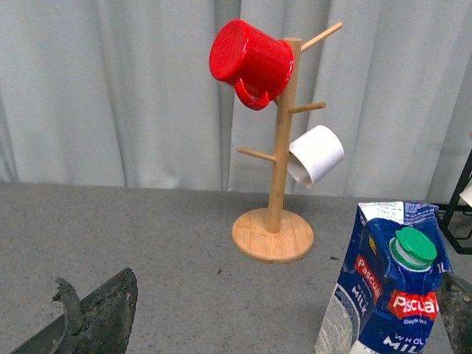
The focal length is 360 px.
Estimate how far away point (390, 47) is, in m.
0.56
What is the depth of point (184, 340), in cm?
41.0
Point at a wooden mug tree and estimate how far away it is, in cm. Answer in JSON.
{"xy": [270, 233], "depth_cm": 56.9}
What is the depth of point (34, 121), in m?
0.61
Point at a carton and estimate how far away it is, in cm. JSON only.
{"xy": [382, 310], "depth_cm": 26.5}
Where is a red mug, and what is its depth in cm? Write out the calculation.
Pixel: (252, 61)
Edge pixels: (212, 47), (287, 84)
Size in pixels = √((287 - 212)² + (84 - 47)²) = 84 px
Actual size ≈ 9.3 cm
Depth = focal length × actual size / size in pixels = 360 × 9.3 / 84 = 39.9 cm
